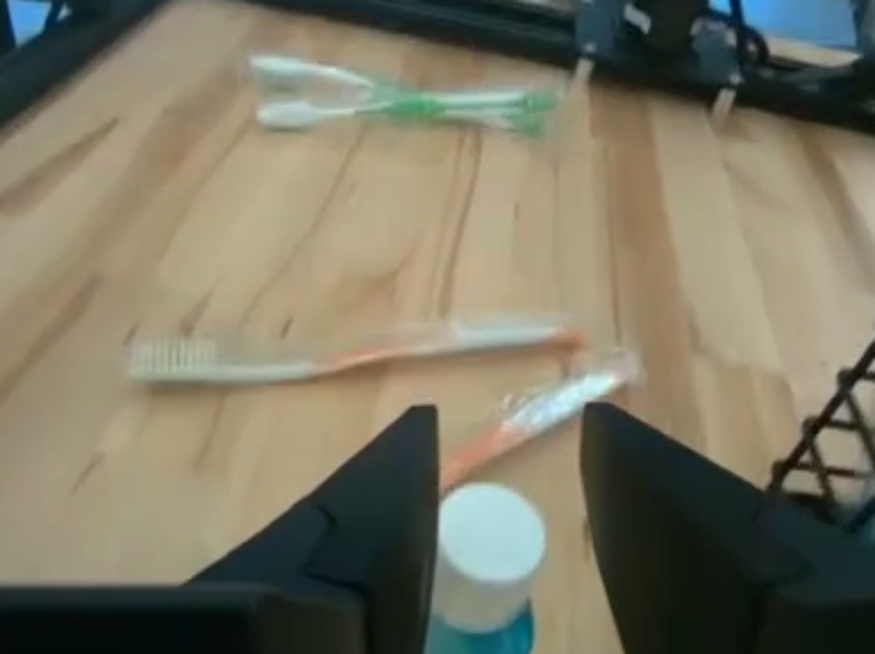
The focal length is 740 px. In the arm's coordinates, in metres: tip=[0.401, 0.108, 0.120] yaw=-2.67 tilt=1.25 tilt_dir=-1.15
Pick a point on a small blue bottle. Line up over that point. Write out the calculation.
Small blue bottle: pixel (487, 568)
Going straight down, the gripper lands at: (470, 595)
Gap right in the image: about 0.002 m
Gap up in the image: about 0.004 m
Image right, in the arm's axes = (cos(yaw), sin(yaw)) = (cos(-2.67), sin(-2.67)) = (-0.891, -0.454)
Image up, in the arm's axes = (-sin(yaw), cos(yaw)) = (0.454, -0.891)
Move = gap right * image right + gap up * image up = 0.002 * (-0.891, -0.454) + 0.004 * (0.454, -0.891) = (0.000, -0.004) m
Target = tip + move = (0.401, 0.108) + (0.000, -0.004) = (0.401, 0.104) m
Distance to move = sqrt(0.000^2 + (-0.004)^2) = 0.004 m
Lined up already (within 0.02 m)? 0.004 < 0.02, so yes
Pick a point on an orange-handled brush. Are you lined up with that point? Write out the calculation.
Orange-handled brush: pixel (344, 355)
Going straight down, the gripper lands at: (470, 595)
Gap right in the image: about -0.036 m
Gap up in the image: about 0.144 m
Image right, in the arm's axes = (cos(yaw), sin(yaw)) = (cos(-2.67), sin(-2.67)) = (-0.891, -0.454)
Image up, in the arm's axes = (-sin(yaw), cos(yaw)) = (0.454, -0.891)
Move = gap right * image right + gap up * image up = -0.036 * (-0.891, -0.454) + 0.144 * (0.454, -0.891) = (0.097, -0.112) m
Target = tip + move = (0.401, 0.108) + (0.097, -0.112) = (0.498, -0.004) m
Distance to move = sqrt(0.097^2 + (-0.112)^2) = 0.148 m
Lined up (within 0.02 m)? 0.148 >= 0.02, so no
